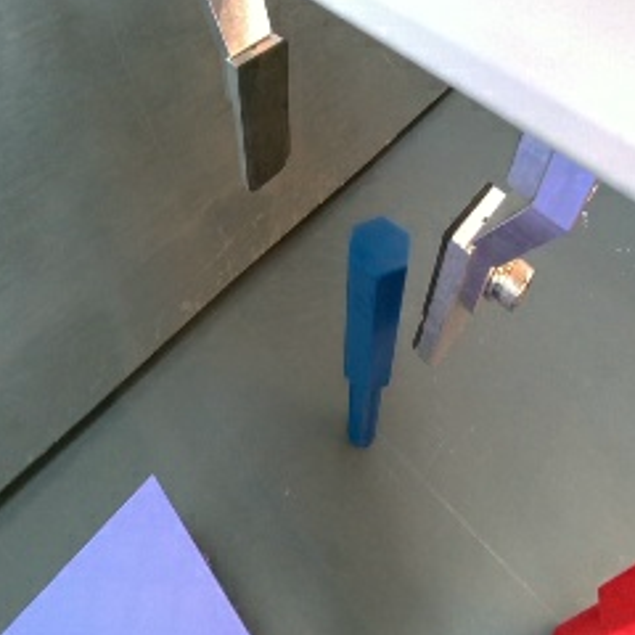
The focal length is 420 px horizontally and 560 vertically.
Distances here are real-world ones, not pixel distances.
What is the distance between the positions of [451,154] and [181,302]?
226mm

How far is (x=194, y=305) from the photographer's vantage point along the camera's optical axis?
0.25m

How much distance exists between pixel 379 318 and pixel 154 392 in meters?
0.15

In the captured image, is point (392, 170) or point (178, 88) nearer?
point (178, 88)

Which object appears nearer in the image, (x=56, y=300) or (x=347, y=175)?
(x=56, y=300)

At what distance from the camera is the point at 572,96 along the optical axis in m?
0.06

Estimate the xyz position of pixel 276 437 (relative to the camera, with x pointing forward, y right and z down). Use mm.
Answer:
(218, -22, 48)

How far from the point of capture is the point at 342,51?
0.31m

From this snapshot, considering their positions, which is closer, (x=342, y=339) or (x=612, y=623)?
(x=612, y=623)

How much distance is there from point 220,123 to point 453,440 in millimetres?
195

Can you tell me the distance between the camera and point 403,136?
1.132ft

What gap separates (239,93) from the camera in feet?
0.40

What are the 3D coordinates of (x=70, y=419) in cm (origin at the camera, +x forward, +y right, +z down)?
(21.3, -12.9, 4.0)

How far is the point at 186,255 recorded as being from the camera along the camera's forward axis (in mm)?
245

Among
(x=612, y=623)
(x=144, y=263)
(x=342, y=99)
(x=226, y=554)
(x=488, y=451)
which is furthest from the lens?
(x=342, y=99)

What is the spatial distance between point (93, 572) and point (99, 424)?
10.2 cm

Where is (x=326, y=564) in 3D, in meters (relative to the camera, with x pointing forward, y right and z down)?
(0.186, 0.004, 0.084)

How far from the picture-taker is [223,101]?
0.26m

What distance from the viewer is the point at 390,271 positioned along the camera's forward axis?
0.14 metres

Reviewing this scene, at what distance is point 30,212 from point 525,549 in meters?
0.27

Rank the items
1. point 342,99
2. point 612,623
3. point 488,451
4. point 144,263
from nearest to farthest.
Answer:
point 612,623 → point 488,451 → point 144,263 → point 342,99

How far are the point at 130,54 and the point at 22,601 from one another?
0.702 ft

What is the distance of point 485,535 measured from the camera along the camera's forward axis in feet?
0.62
